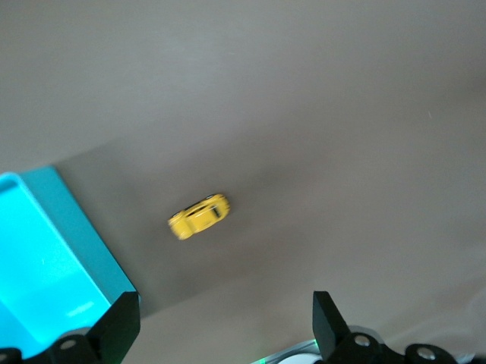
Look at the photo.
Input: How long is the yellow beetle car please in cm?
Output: 11.3
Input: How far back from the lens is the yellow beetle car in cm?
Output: 49.9
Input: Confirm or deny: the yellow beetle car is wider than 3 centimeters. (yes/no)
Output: yes
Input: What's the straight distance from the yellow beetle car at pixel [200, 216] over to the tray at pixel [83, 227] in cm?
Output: 19.8
